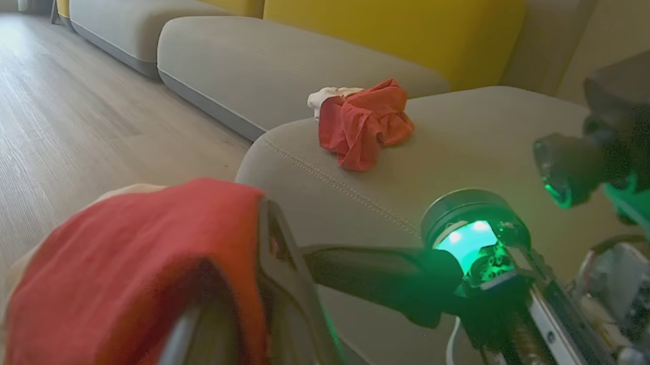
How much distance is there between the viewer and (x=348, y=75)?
1.157 m

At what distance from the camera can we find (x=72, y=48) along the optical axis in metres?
2.106

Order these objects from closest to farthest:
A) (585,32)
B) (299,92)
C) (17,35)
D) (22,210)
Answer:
(22,210) < (299,92) < (585,32) < (17,35)

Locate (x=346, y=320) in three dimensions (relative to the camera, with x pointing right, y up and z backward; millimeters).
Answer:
(30, -212, -628)

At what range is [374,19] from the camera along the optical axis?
62.99 inches

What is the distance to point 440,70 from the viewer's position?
1.488 m

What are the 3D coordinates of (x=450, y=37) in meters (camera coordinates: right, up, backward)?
(0.440, 0.519, -1.460)

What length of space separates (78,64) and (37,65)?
0.638 ft

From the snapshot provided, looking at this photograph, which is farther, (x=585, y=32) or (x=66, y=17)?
(x=66, y=17)

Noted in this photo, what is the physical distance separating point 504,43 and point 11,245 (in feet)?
5.640

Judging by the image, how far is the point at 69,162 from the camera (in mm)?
1100

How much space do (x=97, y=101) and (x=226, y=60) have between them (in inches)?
24.94

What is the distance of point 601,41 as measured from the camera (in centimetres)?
167.2

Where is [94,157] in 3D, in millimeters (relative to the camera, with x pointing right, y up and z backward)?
(-731, 79, -1153)

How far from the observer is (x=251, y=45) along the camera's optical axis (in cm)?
133.5

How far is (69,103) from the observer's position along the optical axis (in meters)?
1.454

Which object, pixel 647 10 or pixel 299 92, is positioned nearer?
pixel 299 92

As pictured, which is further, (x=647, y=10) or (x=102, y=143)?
(x=647, y=10)

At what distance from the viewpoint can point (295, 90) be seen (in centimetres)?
116.7

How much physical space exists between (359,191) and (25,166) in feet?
3.359

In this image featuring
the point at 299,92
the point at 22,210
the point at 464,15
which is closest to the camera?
the point at 22,210

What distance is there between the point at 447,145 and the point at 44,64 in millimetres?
2052

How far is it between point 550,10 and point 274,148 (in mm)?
1440
